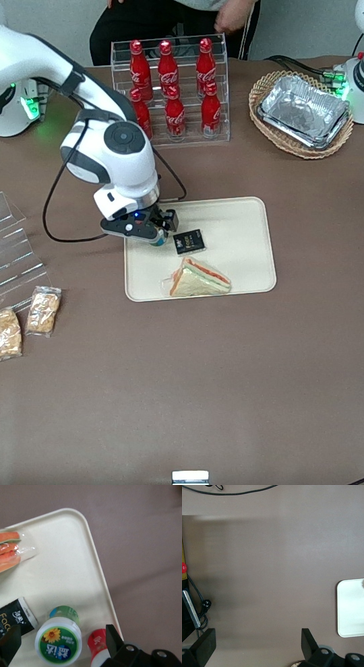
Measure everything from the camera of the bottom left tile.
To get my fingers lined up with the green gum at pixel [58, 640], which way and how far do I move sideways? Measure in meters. left by 0.007
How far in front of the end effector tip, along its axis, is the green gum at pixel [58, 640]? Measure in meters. 0.008
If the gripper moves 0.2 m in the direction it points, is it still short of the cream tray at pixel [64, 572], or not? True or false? false
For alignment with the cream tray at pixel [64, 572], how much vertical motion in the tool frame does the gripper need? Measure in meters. up by 0.048
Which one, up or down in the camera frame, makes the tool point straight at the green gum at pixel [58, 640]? down
